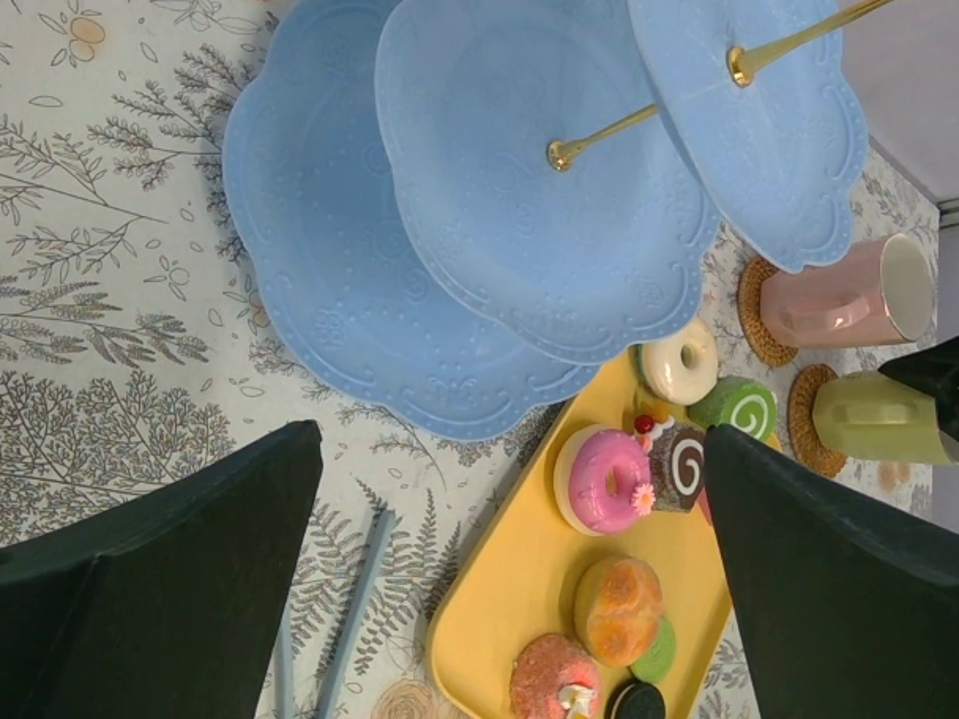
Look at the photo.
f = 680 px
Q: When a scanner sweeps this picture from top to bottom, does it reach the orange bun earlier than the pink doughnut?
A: no
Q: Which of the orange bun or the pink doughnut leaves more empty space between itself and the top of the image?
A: the orange bun
